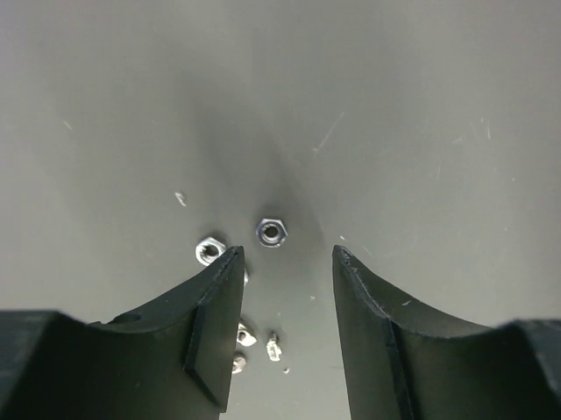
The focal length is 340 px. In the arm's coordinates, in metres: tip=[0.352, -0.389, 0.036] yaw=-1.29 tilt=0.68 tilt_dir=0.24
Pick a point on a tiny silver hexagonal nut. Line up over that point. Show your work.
Tiny silver hexagonal nut: at (272, 232)
Going straight down, the gripper lands at: (286, 244)
Gap right in the picture ~ -0.008 m
Gap up in the picture ~ 0.006 m
Picture right, in the arm's axes = (cos(yaw), sin(yaw)) = (cos(-1.29), sin(-1.29)) = (0.277, -0.961)
Picture up, in the arm's axes = (-sin(yaw), cos(yaw)) = (0.961, 0.277)
Move = gap right * picture right + gap up * picture up = -0.008 * (0.277, -0.961) + 0.006 * (0.961, 0.277) = (0.004, 0.009) m
New position = tip + move = (0.352, -0.389) + (0.004, 0.009) = (0.356, -0.380) m
Length of the move = sqrt(0.004**2 + 0.009**2) = 0.010 m
Lined up before moving (within 0.02 m)? 0.010 < 0.02, so yes
